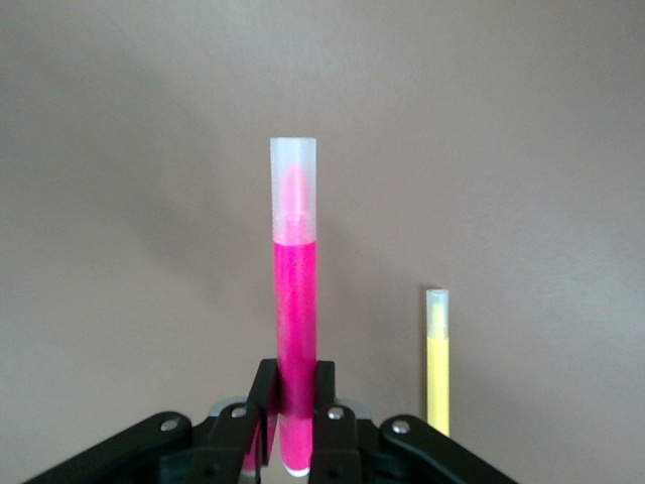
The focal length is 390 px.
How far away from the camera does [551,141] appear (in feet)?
0.859

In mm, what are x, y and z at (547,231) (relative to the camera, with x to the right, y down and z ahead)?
(157, -9, 273)

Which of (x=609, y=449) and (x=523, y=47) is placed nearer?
(x=523, y=47)

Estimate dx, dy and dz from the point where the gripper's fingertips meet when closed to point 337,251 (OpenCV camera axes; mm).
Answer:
(20, -54, 120)

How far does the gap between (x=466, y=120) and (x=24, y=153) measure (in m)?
0.317

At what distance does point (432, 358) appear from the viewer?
0.939 ft

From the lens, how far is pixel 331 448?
0.099 meters

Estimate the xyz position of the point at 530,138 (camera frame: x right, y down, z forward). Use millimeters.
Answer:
(139, -71, 262)

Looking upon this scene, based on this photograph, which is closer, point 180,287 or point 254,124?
point 254,124

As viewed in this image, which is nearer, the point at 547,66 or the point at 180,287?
the point at 547,66

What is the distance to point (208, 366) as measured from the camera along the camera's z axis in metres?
0.307

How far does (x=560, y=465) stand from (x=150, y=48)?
436 millimetres

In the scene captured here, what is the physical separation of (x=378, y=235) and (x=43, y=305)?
10.52 inches

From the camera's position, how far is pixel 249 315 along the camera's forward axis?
0.297 meters

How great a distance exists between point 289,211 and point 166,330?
222 mm

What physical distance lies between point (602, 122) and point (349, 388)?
0.260m

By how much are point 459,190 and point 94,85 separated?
0.266m

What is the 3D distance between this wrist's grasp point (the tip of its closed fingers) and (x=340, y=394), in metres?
0.155

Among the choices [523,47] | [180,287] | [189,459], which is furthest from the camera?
[180,287]

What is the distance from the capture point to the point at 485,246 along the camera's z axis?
0.277 m

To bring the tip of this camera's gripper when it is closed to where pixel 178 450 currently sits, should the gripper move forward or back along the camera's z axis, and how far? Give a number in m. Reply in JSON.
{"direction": "back", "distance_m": 0.058}

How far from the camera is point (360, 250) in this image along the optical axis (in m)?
0.283

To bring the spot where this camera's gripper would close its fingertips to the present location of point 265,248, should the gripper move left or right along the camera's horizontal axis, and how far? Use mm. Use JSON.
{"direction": "left", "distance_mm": 33}

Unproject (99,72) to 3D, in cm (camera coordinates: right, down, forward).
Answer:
(-15.8, -12.0, 27.0)

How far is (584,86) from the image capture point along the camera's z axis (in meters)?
0.255

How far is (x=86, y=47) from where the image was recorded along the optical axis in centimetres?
26.8

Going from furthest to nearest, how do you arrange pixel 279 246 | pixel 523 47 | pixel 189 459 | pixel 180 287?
1. pixel 180 287
2. pixel 523 47
3. pixel 279 246
4. pixel 189 459
